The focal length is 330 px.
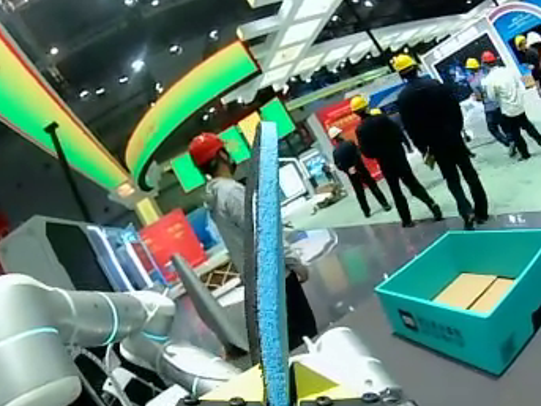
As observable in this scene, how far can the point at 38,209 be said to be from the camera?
6114 millimetres

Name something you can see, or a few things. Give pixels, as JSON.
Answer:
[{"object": "insole", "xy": [268, 275]}]

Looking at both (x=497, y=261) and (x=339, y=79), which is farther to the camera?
(x=339, y=79)

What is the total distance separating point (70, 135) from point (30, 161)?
3.869 feet

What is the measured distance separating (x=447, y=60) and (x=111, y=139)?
26.433ft

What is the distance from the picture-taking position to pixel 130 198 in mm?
7557

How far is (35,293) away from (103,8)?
20.985 ft

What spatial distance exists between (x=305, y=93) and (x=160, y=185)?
4.265 meters

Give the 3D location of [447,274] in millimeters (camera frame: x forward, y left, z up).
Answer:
(839, -501, -190)

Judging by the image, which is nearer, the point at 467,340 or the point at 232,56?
the point at 467,340

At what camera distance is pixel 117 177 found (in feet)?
24.346

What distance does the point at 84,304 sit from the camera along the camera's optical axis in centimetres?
44.9

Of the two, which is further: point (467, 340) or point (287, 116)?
point (287, 116)

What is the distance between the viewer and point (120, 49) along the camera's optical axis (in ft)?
19.411

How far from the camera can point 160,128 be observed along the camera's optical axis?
7.373m

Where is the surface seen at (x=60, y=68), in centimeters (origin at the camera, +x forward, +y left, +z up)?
(534.6, 414.3, 279.9)

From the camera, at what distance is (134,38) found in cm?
586.6

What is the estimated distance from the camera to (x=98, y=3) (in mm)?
4634
